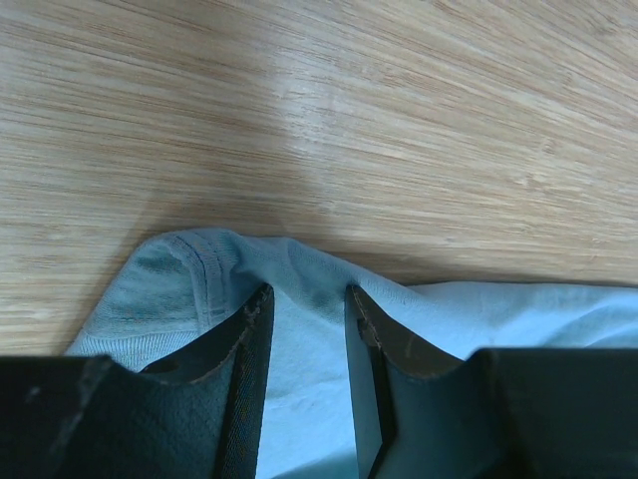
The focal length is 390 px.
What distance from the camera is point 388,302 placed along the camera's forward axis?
0.170 metres

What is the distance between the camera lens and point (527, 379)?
0.033 m

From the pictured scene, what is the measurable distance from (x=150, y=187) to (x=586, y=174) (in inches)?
7.13

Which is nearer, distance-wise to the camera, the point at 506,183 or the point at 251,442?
the point at 251,442

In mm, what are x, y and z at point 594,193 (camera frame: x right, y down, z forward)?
(134, -24, 188)

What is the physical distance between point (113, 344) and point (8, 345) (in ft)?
0.102

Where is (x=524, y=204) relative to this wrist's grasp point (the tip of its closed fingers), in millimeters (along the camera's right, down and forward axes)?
(95, -35, 25)

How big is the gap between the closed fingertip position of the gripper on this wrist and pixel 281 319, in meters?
0.024

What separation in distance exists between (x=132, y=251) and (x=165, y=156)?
3.5cm

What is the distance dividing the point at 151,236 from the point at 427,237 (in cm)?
10.7

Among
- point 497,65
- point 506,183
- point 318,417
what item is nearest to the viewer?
point 497,65

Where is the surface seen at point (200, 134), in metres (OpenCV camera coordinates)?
(-0.031, -0.028, 0.102)

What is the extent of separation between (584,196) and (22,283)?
0.754ft

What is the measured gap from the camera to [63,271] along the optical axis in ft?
0.379

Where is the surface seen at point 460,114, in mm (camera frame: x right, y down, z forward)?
(46, -42, 128)

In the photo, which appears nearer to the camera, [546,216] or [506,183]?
[506,183]

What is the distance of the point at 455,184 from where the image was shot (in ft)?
0.490

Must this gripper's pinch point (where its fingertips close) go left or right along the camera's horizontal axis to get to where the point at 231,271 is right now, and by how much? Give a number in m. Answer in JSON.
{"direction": "left", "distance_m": 0.027}

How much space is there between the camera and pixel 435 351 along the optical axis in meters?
0.081

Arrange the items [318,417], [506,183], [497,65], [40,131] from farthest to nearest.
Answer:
[318,417] > [506,183] > [497,65] > [40,131]

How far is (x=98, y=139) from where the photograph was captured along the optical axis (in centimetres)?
9.4

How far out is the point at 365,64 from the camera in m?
0.105

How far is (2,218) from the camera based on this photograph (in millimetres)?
99

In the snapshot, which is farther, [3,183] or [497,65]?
[497,65]

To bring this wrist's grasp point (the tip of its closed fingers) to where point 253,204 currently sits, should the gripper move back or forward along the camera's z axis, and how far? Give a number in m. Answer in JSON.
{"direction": "back", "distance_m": 0.026}

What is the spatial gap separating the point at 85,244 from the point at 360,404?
0.088 metres

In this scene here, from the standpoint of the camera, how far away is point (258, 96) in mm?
101
